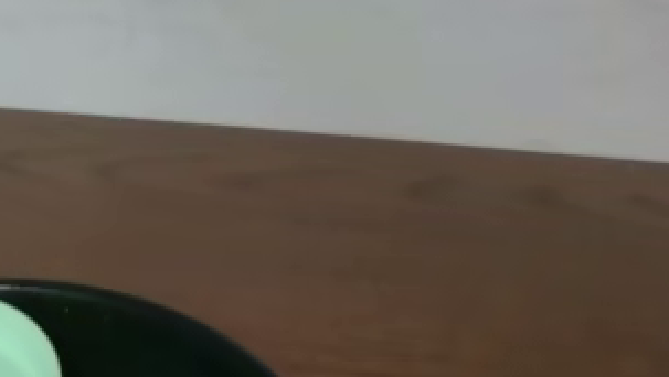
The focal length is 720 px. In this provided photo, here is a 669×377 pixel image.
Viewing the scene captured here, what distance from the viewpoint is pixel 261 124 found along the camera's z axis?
0.626 metres

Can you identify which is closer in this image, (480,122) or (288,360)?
(288,360)

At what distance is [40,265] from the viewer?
1.398ft

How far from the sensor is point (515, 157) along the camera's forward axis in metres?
0.612

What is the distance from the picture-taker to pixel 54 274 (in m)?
0.422

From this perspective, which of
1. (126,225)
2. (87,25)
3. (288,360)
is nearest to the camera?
(288,360)

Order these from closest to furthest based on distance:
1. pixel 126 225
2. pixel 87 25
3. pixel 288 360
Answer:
pixel 288 360
pixel 126 225
pixel 87 25

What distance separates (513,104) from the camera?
1.980ft

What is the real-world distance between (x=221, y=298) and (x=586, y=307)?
212mm

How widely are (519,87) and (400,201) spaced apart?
15.1 centimetres

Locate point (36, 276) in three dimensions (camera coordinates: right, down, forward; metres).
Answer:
(-0.181, 0.054, 0.419)

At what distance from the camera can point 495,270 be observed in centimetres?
45.7

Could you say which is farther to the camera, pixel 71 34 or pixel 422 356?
pixel 71 34

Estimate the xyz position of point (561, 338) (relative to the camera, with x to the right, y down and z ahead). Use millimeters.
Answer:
(123, 83, 399)

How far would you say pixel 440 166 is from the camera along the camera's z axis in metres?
0.587

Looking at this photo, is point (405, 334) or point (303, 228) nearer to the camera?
point (405, 334)

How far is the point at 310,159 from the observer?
1.928 feet

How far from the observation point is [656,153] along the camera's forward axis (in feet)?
2.005

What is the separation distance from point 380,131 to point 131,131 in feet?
0.709

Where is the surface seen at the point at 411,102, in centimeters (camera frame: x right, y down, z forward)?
(6.3, -7.1, 60.8)

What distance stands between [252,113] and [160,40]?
0.099 metres

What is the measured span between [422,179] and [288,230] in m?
0.133

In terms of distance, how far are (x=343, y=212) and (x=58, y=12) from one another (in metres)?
0.299
